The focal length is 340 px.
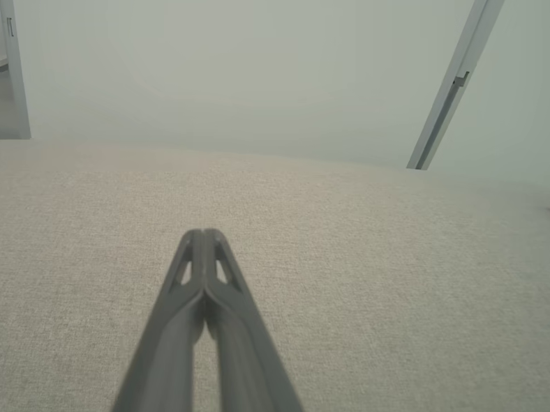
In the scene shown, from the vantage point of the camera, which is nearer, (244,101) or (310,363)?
(310,363)

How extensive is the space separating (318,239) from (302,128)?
0.566m

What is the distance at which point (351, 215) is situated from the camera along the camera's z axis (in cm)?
40.6

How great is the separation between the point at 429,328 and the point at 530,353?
80 mm

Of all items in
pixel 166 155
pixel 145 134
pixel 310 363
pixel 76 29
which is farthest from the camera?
pixel 145 134

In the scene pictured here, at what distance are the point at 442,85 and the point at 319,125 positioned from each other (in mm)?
300

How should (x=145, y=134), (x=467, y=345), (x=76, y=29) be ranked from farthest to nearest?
1. (x=145, y=134)
2. (x=76, y=29)
3. (x=467, y=345)

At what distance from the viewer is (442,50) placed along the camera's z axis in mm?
853

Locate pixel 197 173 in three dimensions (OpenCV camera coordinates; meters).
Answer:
(-0.100, -0.043, 0.434)

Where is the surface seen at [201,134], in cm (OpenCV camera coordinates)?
(-17.9, -17.6, 82.2)

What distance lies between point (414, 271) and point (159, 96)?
65.2 centimetres

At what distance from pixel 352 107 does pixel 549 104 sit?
1.693ft

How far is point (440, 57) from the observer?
0.860 metres

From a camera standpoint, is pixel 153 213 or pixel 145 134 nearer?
pixel 153 213

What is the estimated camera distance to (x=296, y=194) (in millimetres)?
427

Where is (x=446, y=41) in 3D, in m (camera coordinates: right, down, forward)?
(0.379, -0.370, 0.845)

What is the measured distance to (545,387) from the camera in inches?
10.60

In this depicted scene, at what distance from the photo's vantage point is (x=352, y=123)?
89.3cm

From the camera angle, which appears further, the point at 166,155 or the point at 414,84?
the point at 414,84

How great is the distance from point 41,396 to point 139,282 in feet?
0.324

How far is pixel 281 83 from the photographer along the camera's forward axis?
0.807 meters

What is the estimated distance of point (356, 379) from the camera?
234 millimetres

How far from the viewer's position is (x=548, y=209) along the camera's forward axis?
0.569 metres
